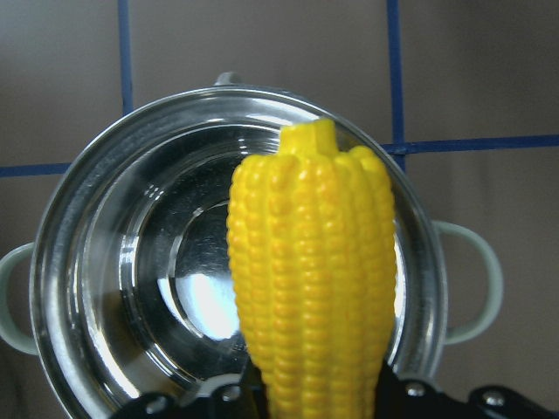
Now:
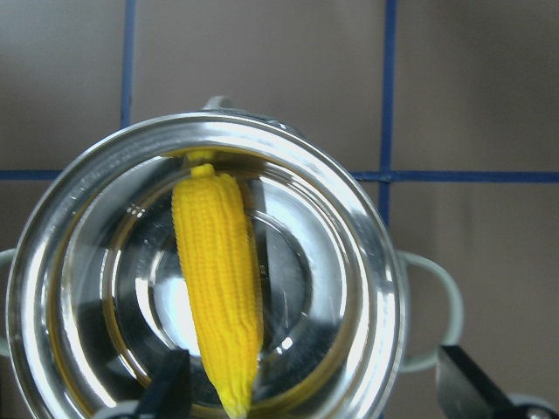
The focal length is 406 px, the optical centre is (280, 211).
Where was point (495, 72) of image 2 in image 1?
[505, 35]
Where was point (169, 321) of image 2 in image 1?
[193, 311]
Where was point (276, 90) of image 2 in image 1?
[283, 66]
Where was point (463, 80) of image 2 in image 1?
[473, 45]
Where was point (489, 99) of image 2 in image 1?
[501, 64]
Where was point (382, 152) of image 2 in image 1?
[395, 124]
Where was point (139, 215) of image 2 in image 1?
[155, 202]
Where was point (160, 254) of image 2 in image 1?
[178, 242]
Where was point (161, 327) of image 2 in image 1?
[186, 317]
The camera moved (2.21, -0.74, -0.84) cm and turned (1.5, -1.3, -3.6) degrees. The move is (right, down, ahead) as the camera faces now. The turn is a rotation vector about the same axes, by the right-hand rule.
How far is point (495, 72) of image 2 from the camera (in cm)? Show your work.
Match in image 1: (505, 35)
Lens distortion: small
Without the rotation = (505, 35) rotated by (-1.5, 1.3, 3.6) degrees = (525, 60)
Parallax in x = 525 - 495 = 30 px
Pixels from centre = 525 - 280 = 245 px
Depth = (focal length · move right - pixels from centre · move ahead) / parallax = (406 · 2.21 - 245 · (-0.84)) / 30 = (897.26 - (-205.8)) / 30 = 1103.06 / 30 = 36.8 cm
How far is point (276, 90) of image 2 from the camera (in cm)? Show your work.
Match in image 1: (283, 66)
Lens distortion: small
Without the rotation = (283, 66) rotated by (-1.5, 1.3, 3.6) degrees = (301, 79)
Parallax in x = 301 - 276 = 25 px
Pixels from centre = 301 - 280 = 21 px
Depth = (focal length · move right - pixels from centre · move ahead) / parallax = (406 · 2.21 - 21 · (-0.84)) / 25 = (897.26 - (-17.64)) / 25 = 914.9 / 25 = 36.6 cm
